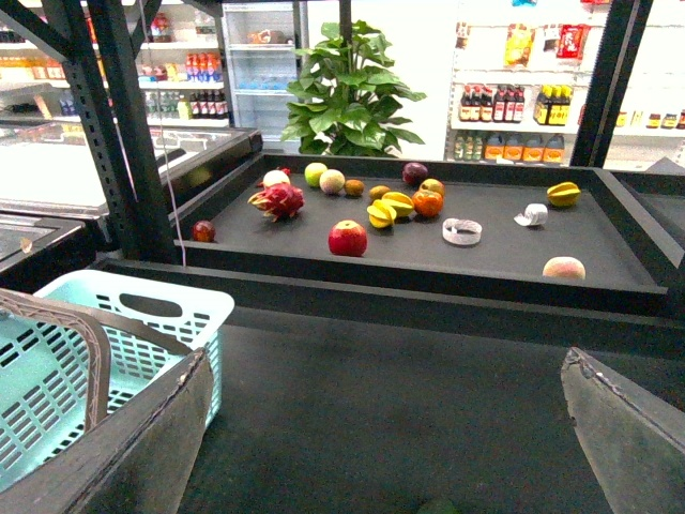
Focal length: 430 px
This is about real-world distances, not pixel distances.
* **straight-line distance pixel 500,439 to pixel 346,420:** 22 cm
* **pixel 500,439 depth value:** 58 cm
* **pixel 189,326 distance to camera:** 61 cm
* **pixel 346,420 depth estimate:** 62 cm
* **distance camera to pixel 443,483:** 53 cm
